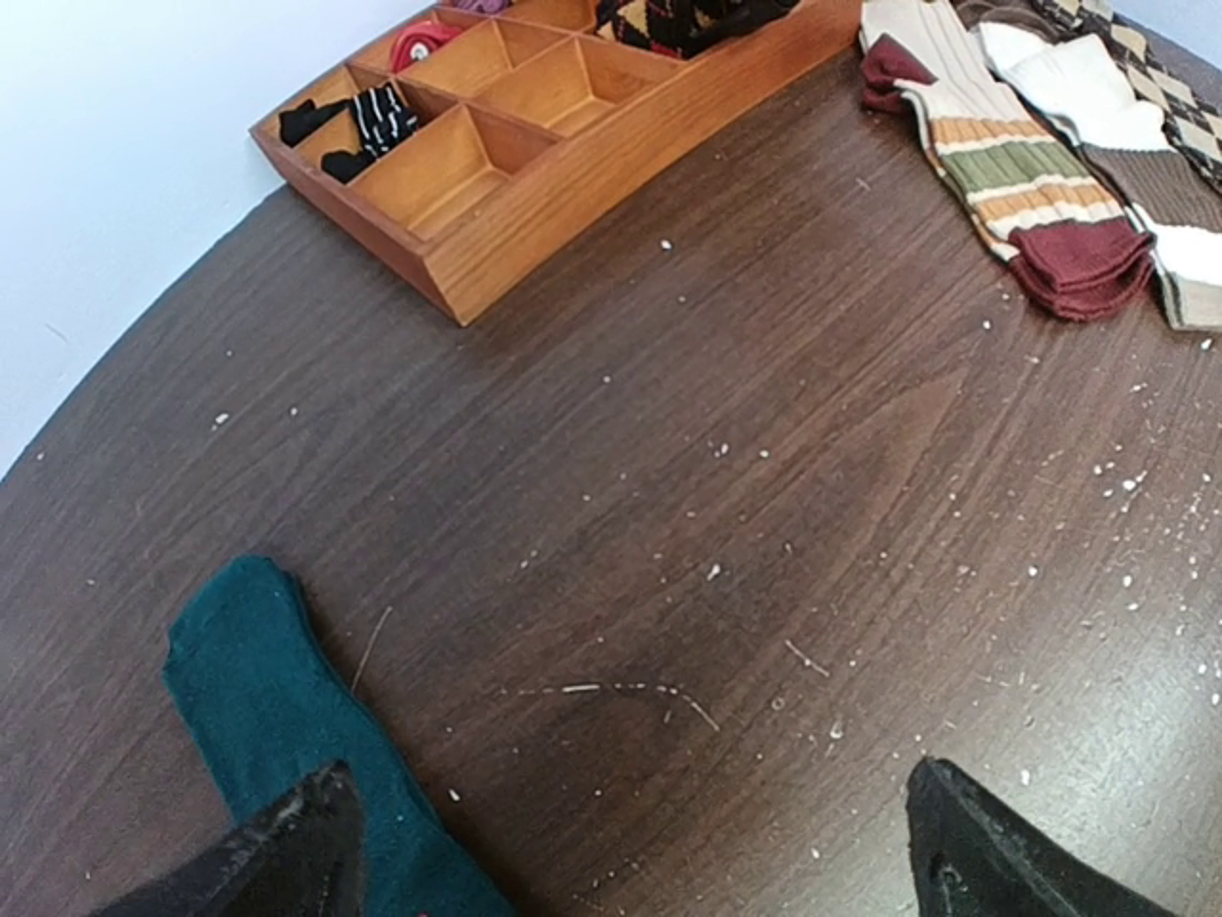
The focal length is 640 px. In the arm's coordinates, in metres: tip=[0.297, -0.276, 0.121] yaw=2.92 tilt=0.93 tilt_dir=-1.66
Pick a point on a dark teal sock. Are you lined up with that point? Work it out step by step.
Dark teal sock: at (270, 711)
Going straight down, the gripper lands at: (698, 795)
Error right in the image ≈ -0.164 m
Error up in the image ≈ 0.020 m
Image right, in the arm's axes = (cos(yaw), sin(yaw)) = (cos(2.92), sin(2.92)) = (-0.976, 0.220)
Image up, in the arm's axes = (-sin(yaw), cos(yaw)) = (-0.220, -0.976)
Move = error right · image right + error up · image up = -0.164 · (-0.976, 0.220) + 0.020 · (-0.220, -0.976) = (0.156, -0.056) m
Target = tip + move = (0.297, -0.276) + (0.156, -0.056) = (0.453, -0.332) m
Length of the move = √(0.156² + (-0.056)²) = 0.166 m
Lined up (within 0.02 m)? 0.166 ≥ 0.02, so no
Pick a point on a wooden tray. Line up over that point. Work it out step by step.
Wooden tray: at (499, 151)
Going straight down, the gripper lands at: (698, 795)
Error right in the image ≈ -0.087 m
Error up in the image ≈ 0.305 m
Image right, in the arm's axes = (cos(yaw), sin(yaw)) = (cos(2.92), sin(2.92)) = (-0.976, 0.220)
Image up, in the arm's axes = (-sin(yaw), cos(yaw)) = (-0.220, -0.976)
Move = error right · image right + error up · image up = -0.087 · (-0.976, 0.220) + 0.305 · (-0.220, -0.976) = (0.018, -0.317) m
Target = tip + move = (0.297, -0.276) + (0.018, -0.317) = (0.315, -0.593) m
Length of the move = √(0.018² + (-0.317)²) = 0.318 m
Lined up to begin with (within 0.02 m)? 0.318 ≥ 0.02, so no
